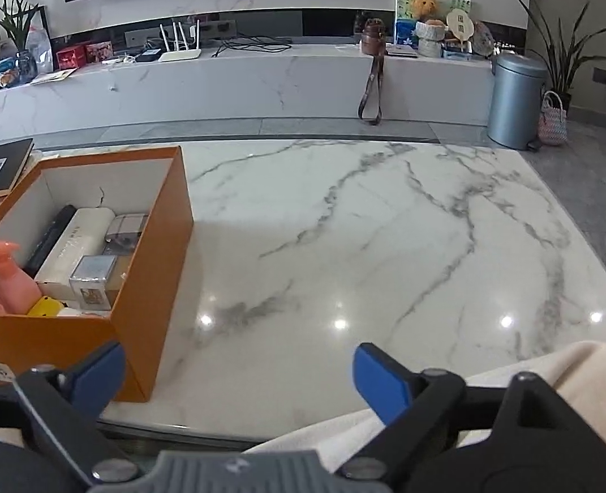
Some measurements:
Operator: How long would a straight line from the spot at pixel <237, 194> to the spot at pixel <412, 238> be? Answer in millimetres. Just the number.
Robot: 270
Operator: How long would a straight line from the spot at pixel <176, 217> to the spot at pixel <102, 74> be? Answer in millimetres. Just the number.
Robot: 2069
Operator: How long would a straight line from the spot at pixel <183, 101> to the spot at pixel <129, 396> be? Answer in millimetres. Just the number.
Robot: 2064
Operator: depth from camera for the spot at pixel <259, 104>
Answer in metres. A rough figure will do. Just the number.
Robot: 2.05
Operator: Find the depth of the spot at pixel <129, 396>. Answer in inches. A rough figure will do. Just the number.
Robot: 13
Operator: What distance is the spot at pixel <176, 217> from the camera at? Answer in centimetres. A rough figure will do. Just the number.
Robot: 48
